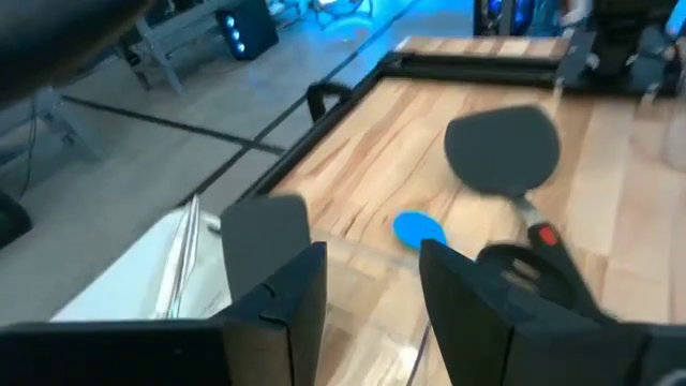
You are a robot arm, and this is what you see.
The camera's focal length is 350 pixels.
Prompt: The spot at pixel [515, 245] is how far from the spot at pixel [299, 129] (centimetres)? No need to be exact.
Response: That's roughly 213cm.

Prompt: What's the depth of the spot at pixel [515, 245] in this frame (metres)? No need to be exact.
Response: The depth is 0.31m.

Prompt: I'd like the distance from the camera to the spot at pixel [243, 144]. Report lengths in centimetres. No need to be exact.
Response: Maybe 235cm.

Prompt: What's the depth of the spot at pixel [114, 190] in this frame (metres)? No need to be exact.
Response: It's 2.32m away.

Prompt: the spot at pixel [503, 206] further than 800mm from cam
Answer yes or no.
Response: no

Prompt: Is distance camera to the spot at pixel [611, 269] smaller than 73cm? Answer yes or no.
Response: yes

